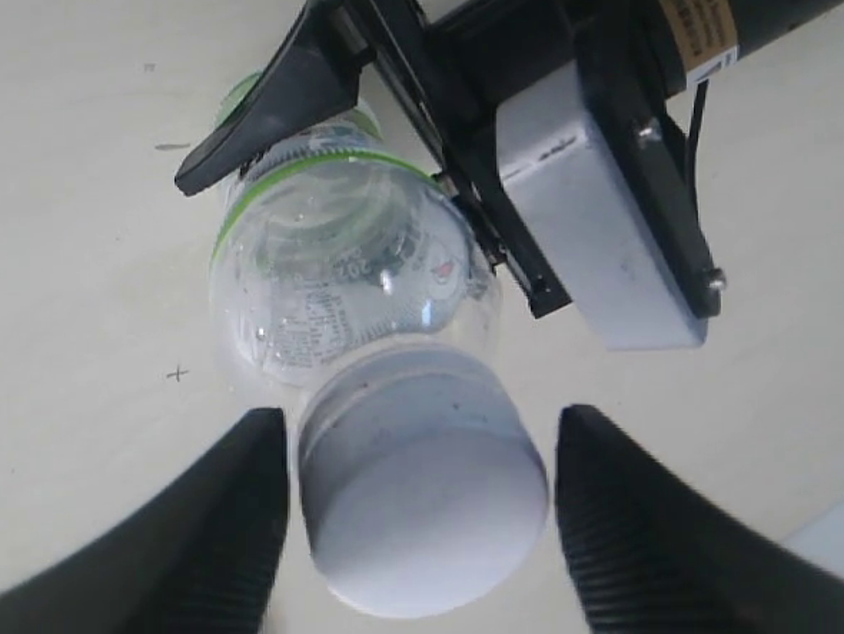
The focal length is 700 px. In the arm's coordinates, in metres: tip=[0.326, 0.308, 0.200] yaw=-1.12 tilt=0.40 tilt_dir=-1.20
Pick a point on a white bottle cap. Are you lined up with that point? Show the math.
White bottle cap: pixel (427, 497)
Spot straight below the gripper: (426, 462)
Gap right in the picture ≈ -0.004 m
Gap up in the picture ≈ 0.001 m
Picture right, in the arm's axes = (cos(yaw), sin(yaw)) = (cos(-1.12), sin(-1.12)) = (0.436, -0.900)
Picture up, in the arm's axes = (-sin(yaw), cos(yaw)) = (0.900, 0.436)
Move = gap right × picture right + gap up × picture up = -0.004 × (0.436, -0.900) + 0.001 × (0.900, 0.436) = (-0.001, 0.004) m
Target = tip + move = (0.326, 0.308) + (-0.001, 0.004) = (0.325, 0.312) m
Distance to move = √((-0.001)² + 0.004²) = 0.004 m
Lined up (within 0.02 m)? 0.004 < 0.02, so yes
